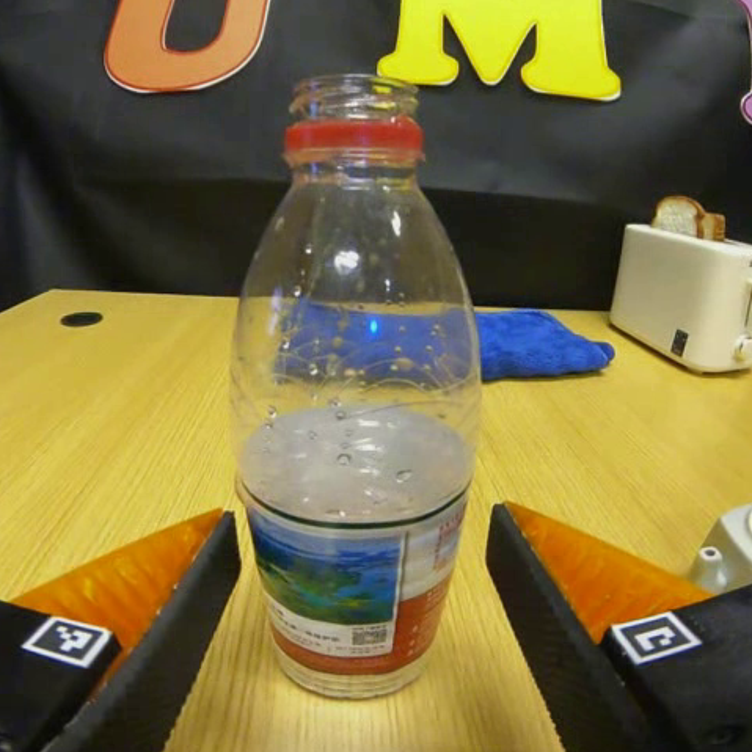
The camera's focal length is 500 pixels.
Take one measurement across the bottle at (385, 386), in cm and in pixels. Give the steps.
True size ≈ 5.3 cm
Opposite edges: (231, 386), (479, 386)
Size in the image = 479 - 231 = 248 px
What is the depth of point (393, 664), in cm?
11.9
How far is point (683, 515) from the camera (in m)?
0.234
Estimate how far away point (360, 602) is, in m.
0.105
